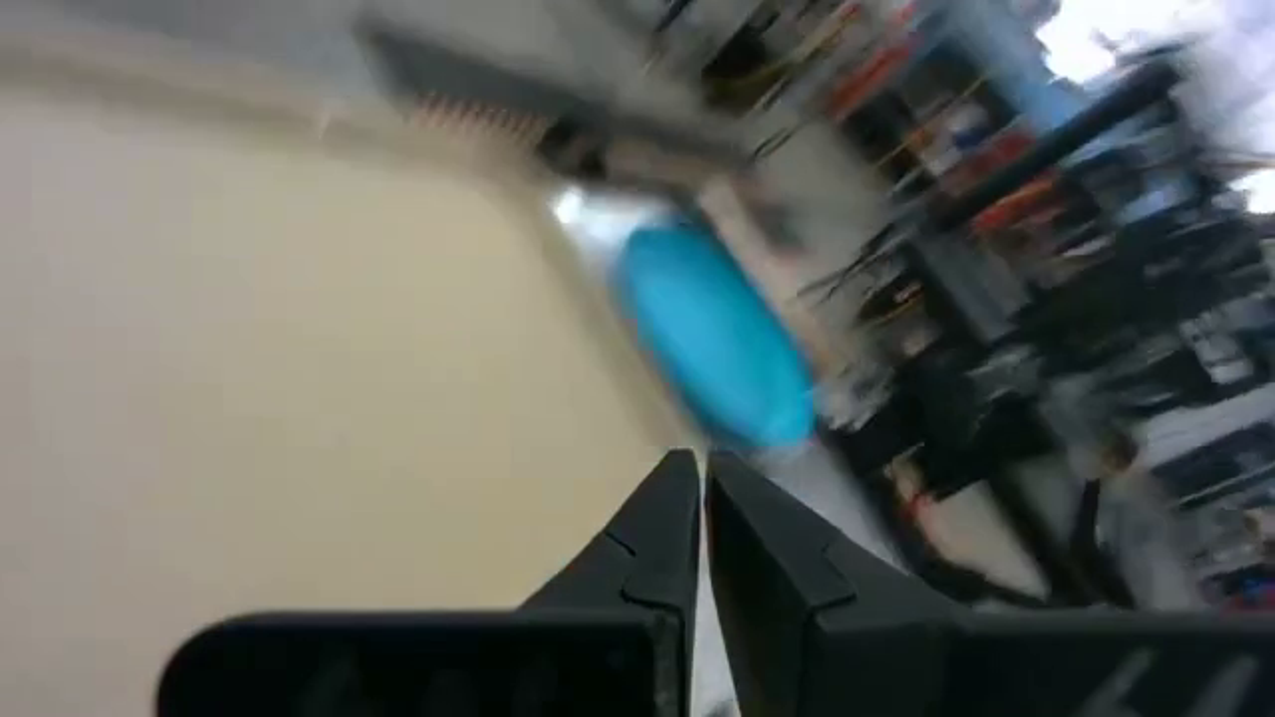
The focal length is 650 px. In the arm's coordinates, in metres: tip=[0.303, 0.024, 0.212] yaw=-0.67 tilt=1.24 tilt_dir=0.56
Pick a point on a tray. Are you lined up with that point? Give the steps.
Tray: at (238, 359)
Spot straight below the gripper: below the image
Offset right in the image ≈ -0.058 m
Offset up in the image ≈ 0.147 m
Image right, in the arm's axes = (cos(yaw), sin(yaw)) = (cos(-0.67), sin(-0.67)) = (0.784, -0.621)
Image up, in the arm's axes = (-sin(yaw), cos(yaw)) = (0.621, 0.784)
Move = offset right × image right + offset up × image up = -0.058 × (0.784, -0.621) + 0.147 × (0.621, 0.784) = (0.046, 0.151) m
Target = tip + move = (0.303, 0.024) + (0.046, 0.151) = (0.349, 0.175) m
Length of the move = √(0.046² + 0.151²) = 0.158 m
Lined up (within 0.02 m)? 0.158 ≥ 0.02, so no
